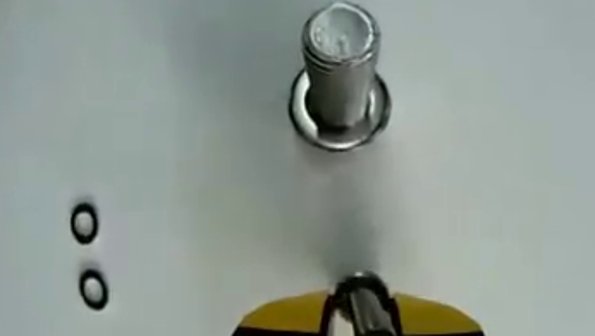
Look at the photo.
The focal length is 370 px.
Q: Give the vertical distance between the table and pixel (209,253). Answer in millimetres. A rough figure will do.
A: 0 millimeters.
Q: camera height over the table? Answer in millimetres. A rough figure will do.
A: 140 millimeters.
